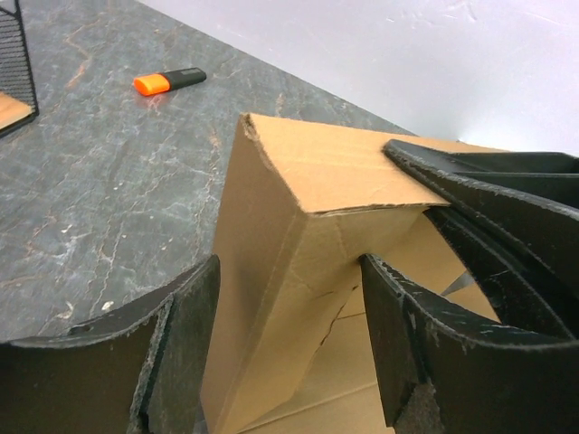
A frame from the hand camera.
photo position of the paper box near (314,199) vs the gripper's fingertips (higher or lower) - Higher.
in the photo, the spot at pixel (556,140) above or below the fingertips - Above.
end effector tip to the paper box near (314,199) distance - 4.4cm.
